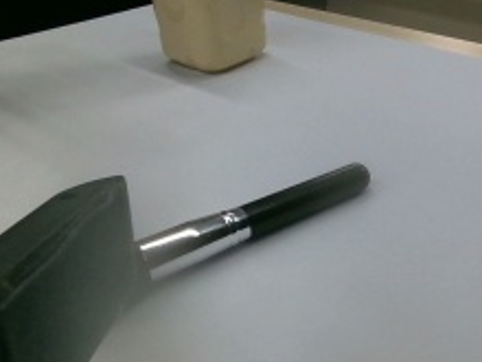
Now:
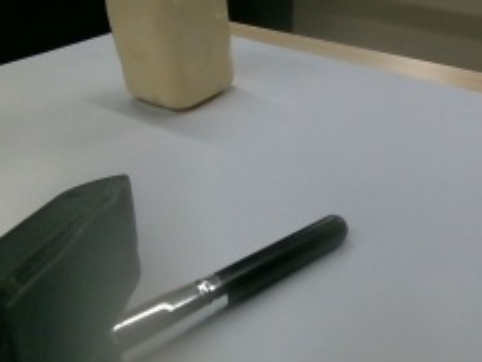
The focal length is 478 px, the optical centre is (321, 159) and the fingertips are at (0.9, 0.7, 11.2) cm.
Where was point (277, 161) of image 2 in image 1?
[304, 118]
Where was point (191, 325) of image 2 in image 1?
[214, 252]
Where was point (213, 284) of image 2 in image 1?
[238, 216]
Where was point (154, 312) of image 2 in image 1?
[181, 237]
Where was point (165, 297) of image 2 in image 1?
[192, 224]
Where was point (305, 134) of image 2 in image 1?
[334, 96]
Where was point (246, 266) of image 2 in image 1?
[270, 203]
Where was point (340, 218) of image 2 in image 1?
[363, 167]
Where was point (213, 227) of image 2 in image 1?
[238, 173]
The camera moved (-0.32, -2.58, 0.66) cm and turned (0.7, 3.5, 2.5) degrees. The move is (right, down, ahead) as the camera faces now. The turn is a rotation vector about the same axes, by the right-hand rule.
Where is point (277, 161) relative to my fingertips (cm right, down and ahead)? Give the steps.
In image 1: (304, 118)
Lens distortion: small
Corrected for the turn = (304, 118) rotated by (-0.7, -3.5, -2.5) degrees = (273, 125)
Shift in y = 125 − 161 = -36 px
Pixels from centre = 125 − 159 = -34 px
Depth = (focal length × move down − pixels from centre × move ahead) / shift = (478 × (-2.58) − (-34) × 0.66) / (-36) = (-1233.24 − (-22.44)) / (-36) = -1210.8 / (-36) = 33.6 cm
Right of the camera = (x − centre x) × depth / focal length = (277 − 321) × 33.6 / 478 = -3.1 cm
Down from the camera = (y − centre y) × depth / focal length = (161 − 159) × 33.6 / 478 = 0.1 cm
Offset = (right, down, depth) − fingertips = (-3.1, 0.1, 33.6) − (0.9, 0.7, 11.2) = (-4.0, -0.6, 22.4) cm
Is that point where the fingertips would close? no
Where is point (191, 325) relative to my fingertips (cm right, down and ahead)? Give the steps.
In image 1: (214, 252)
Lens distortion: small
Corrected for the turn = (214, 252) rotated by (-0.7, -3.5, -2.5) degrees = (187, 265)
Shift in y = 265 − 325 = -60 px
Pixels from centre = 265 − 159 = 106 px
Depth = (focal length × move down − pixels from centre × move ahead) / shift = (478 × (-2.58) − 106 × 0.66) / (-60) = (-1233.24 − 69.96) / (-60) = -1303.2 / (-60) = 21.7 cm
Right of the camera = (x − centre x) × depth / focal length = (191 − 321) × 21.7 / 478 = -5.9 cm
Down from the camera = (y − centre y) × depth / focal length = (325 − 159) × 21.7 / 478 = 7.5 cm
Offset = (right, down, depth) − fingertips = (-5.9, 7.5, 21.7) − (0.9, 0.7, 11.2) = (-6.8, 6.8, 10.5) cm
Is that point where the fingertips would close? no
